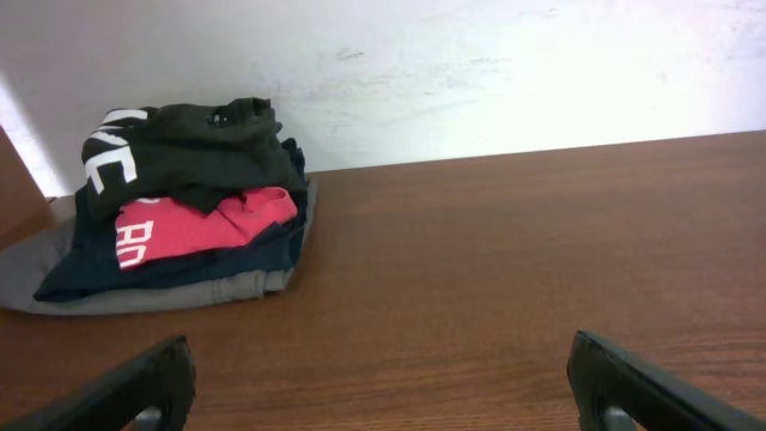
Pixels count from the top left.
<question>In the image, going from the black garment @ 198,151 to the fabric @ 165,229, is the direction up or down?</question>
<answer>Down.</answer>
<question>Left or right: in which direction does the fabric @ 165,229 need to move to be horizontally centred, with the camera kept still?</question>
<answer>Right.</answer>
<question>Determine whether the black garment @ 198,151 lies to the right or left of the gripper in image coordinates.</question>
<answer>Left.</answer>
